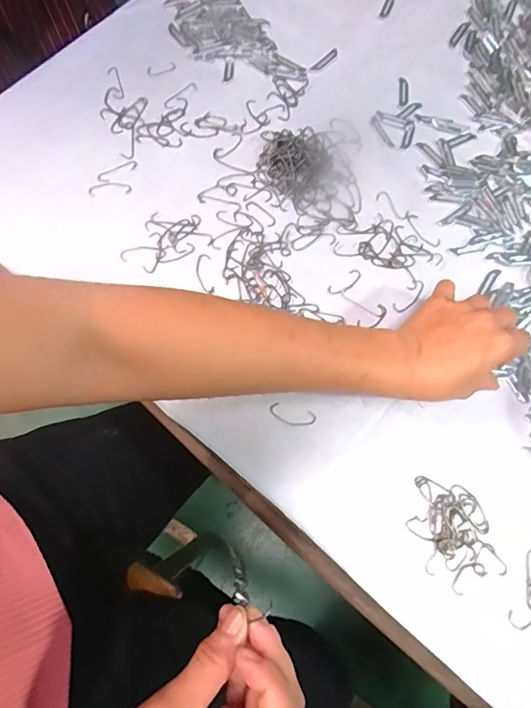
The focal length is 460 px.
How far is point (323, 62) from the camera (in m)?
0.50
